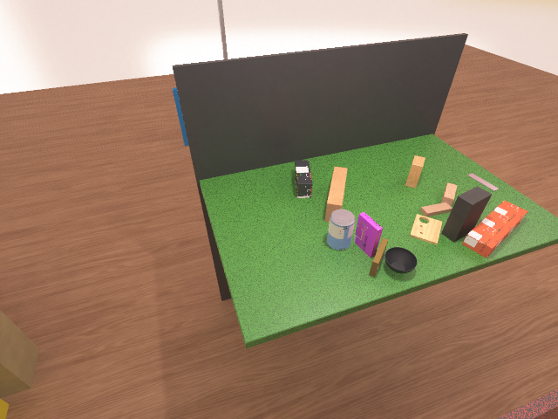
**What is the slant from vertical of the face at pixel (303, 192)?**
~0°

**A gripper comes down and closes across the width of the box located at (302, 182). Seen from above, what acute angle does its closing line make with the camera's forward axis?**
~89°

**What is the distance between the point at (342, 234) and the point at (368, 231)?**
~0.075 meters

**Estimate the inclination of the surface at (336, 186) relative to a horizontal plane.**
~0°

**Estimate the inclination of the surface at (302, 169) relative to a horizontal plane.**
~0°

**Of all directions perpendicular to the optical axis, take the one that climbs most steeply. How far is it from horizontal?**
~49°

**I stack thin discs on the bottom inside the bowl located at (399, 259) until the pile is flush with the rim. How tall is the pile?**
~0.038 meters

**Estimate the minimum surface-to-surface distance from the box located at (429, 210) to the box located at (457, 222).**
~0.056 meters

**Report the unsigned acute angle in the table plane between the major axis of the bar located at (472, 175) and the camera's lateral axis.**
~62°

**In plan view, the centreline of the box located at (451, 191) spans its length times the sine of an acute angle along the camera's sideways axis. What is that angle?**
~29°

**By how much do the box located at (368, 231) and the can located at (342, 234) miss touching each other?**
~0.011 meters

